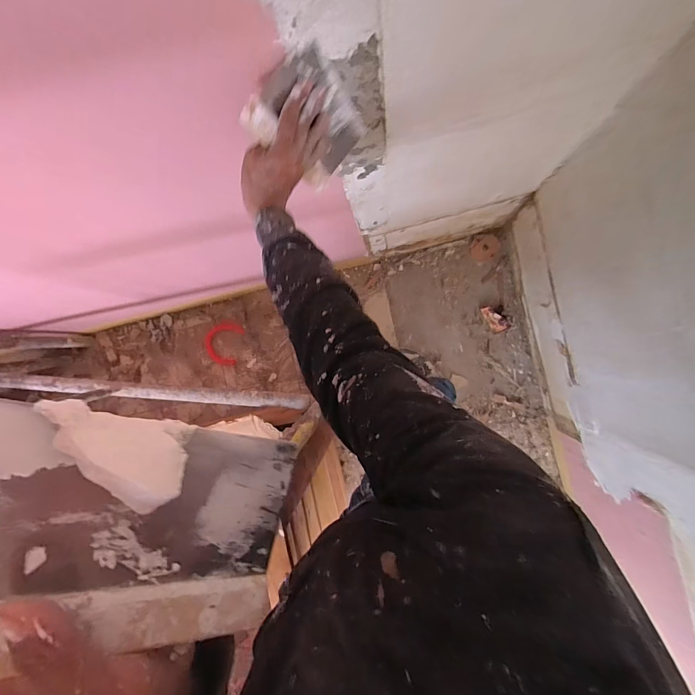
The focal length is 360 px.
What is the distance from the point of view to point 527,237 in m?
1.141

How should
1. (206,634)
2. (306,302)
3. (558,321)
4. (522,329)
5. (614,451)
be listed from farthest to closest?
1. (522,329)
2. (558,321)
3. (614,451)
4. (306,302)
5. (206,634)

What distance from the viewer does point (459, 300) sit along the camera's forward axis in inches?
53.79

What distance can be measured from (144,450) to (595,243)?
927 millimetres

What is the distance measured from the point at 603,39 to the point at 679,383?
0.530 metres

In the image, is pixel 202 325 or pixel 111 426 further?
pixel 202 325

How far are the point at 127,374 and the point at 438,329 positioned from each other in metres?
1.376

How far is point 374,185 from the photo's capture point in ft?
2.492

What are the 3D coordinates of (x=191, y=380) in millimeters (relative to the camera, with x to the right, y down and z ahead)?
(-678, 144, 1553)

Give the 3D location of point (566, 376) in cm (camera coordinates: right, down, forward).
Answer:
(65.8, 8.7, 107.6)

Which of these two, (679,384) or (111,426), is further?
(679,384)

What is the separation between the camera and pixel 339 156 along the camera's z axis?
574mm

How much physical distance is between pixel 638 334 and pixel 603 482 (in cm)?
57.2

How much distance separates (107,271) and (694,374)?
1.715 metres

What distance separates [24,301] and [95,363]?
1.336ft

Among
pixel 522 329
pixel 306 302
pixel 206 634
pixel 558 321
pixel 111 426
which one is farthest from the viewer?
pixel 522 329

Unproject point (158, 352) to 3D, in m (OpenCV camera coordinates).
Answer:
(-0.831, 0.021, 1.572)

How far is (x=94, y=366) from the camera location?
163.9 centimetres

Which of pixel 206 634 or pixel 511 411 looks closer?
pixel 206 634

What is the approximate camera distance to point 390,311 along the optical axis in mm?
1400

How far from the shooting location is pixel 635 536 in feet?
3.173

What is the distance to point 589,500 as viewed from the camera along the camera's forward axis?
115.3cm

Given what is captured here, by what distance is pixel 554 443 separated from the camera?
1.328 m
